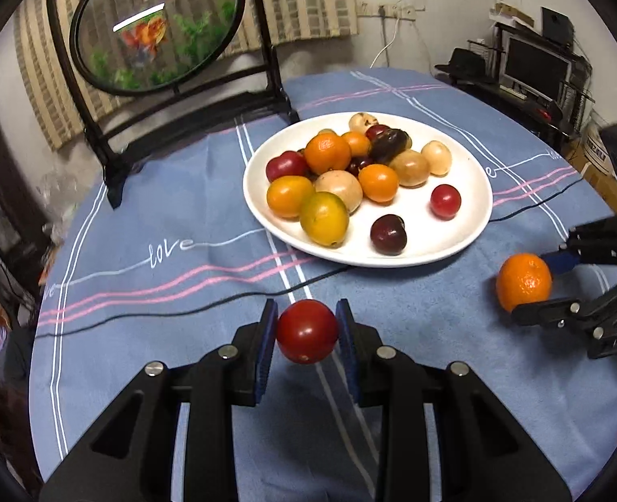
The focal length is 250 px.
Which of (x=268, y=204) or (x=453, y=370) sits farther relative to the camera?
(x=268, y=204)

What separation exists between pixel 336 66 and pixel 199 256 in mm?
1089

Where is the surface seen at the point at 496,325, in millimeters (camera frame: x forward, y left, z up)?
(144, -145, -59)

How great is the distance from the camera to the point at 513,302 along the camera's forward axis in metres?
0.119

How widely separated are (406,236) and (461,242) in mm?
43

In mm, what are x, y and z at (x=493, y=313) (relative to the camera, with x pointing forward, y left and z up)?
(151, -145, -51)

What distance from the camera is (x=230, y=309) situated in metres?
0.180

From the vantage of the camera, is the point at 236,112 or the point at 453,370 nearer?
the point at 453,370

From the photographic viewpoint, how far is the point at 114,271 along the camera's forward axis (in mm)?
219

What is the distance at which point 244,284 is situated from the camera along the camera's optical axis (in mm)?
193

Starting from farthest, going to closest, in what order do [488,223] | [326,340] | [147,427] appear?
[488,223] > [326,340] > [147,427]

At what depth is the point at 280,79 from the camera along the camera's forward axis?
35.0 cm

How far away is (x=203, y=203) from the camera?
0.874 ft

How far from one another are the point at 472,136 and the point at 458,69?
97.0 cm

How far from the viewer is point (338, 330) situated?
111 mm

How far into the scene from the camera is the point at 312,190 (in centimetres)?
20.7

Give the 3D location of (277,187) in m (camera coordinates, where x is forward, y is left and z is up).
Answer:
(0.201, 0.026, 0.053)

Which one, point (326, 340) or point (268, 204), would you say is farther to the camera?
point (268, 204)

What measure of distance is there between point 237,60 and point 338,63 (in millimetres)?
448

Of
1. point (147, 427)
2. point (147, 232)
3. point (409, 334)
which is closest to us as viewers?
point (147, 427)

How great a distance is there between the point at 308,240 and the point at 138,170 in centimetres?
38.8

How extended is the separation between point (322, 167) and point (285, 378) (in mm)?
179

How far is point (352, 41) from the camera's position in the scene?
793 mm
